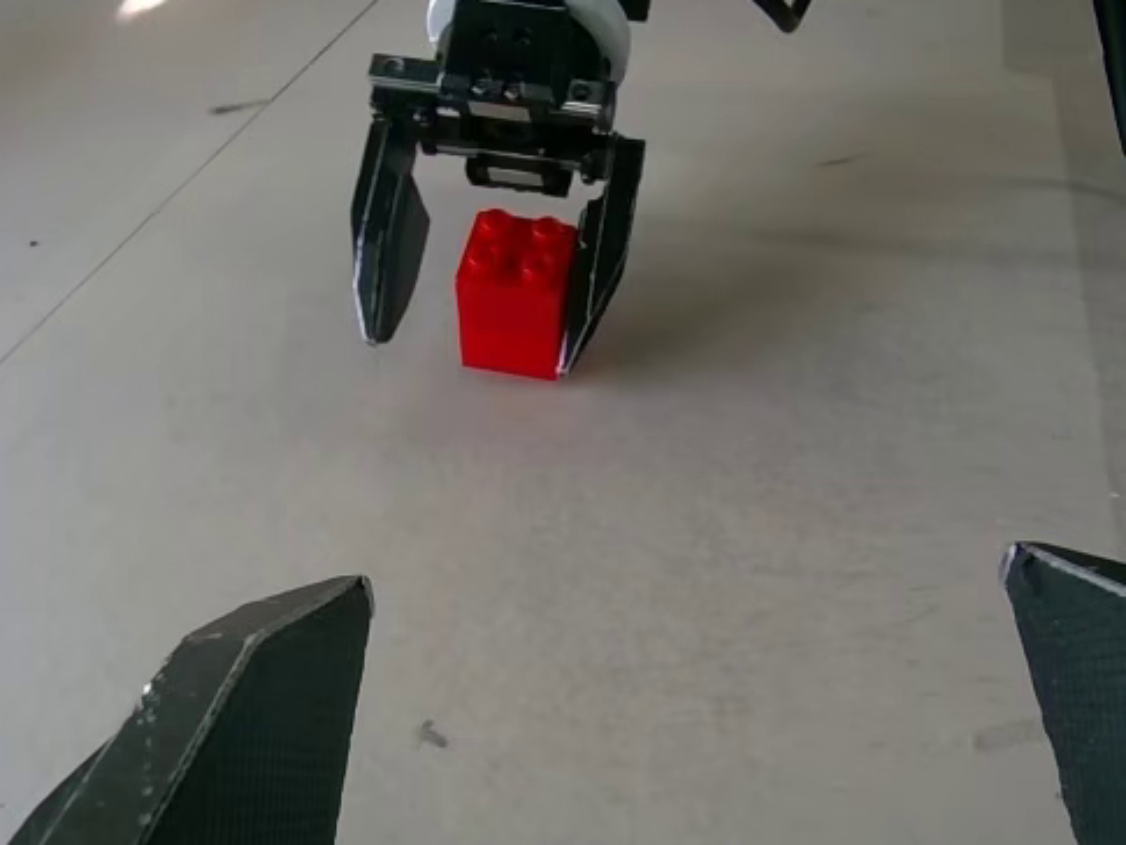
The red cube: how long (cm)? Use a full sentence. Physically, the red cube is about 4.6 cm in length.
What's the minimum gripper opening that fits around the red cube (cm)? Use a full sentence. The red cube is roughly 3.2 cm across.
